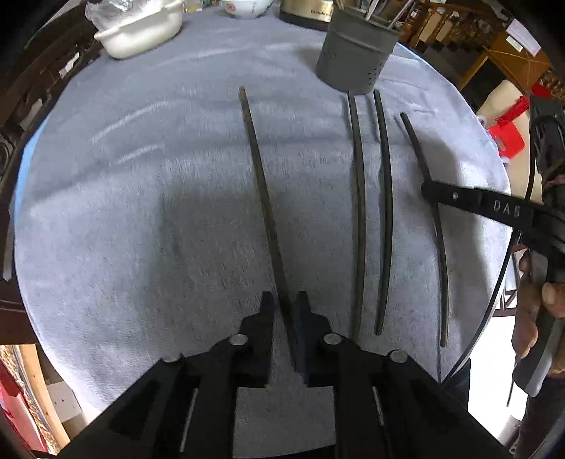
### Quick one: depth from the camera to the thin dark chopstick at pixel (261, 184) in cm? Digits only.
16

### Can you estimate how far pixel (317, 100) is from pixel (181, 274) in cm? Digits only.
21

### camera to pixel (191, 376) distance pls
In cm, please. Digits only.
6

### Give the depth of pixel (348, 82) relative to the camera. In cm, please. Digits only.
18

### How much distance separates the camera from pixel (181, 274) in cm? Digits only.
14

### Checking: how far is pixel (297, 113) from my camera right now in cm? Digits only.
19

